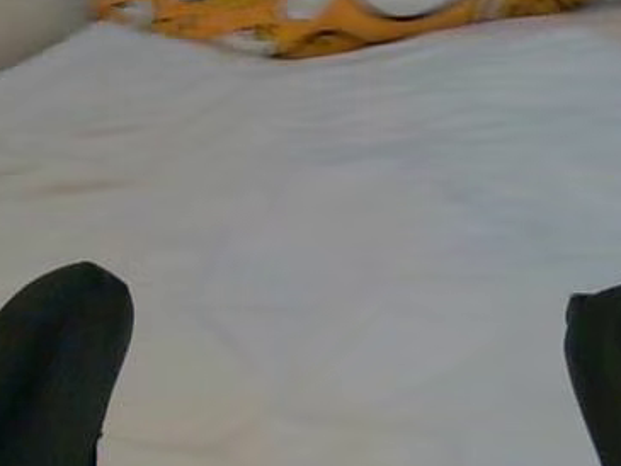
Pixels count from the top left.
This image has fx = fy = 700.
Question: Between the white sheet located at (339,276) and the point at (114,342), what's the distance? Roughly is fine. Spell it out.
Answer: thirty-five centimetres

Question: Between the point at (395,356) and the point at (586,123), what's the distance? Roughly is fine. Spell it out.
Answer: twenty-seven centimetres

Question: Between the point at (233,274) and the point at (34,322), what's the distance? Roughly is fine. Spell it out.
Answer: forty centimetres

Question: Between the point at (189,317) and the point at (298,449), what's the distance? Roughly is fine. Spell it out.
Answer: fourteen centimetres

